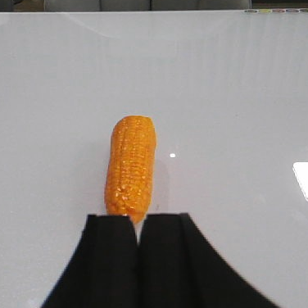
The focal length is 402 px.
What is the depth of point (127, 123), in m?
0.388
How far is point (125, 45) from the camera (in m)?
0.696
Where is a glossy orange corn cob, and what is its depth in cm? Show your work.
Position in the image: (132, 162)
Edge pixels: (108, 166), (153, 171)
Span in pixels = sqrt((153 - 108)^2 + (171 - 166)^2) = 45 px
Actual span: about 4.0 cm
Distance = focal length * actual span / span in pixels = 402 * 4.0 / 45 = 35.7 cm
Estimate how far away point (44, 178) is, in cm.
38.8
